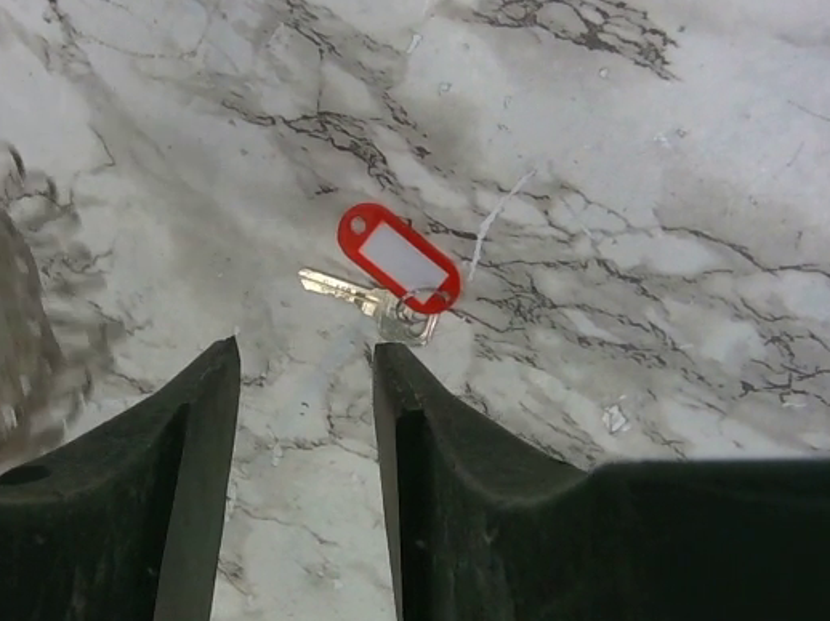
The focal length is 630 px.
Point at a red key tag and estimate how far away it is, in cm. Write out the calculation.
Position in the image: (380, 240)
Opposite edges: (345, 213), (453, 303)
Span in pixels = sqrt((453 - 345)^2 + (303 - 213)^2) = 141 px
True span ≈ 5.0 cm
Depth = focal length * true span / span in pixels = 630 * 5.0 / 141 = 22.3 cm
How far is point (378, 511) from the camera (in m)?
0.258
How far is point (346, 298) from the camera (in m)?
0.234
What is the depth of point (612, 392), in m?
0.221
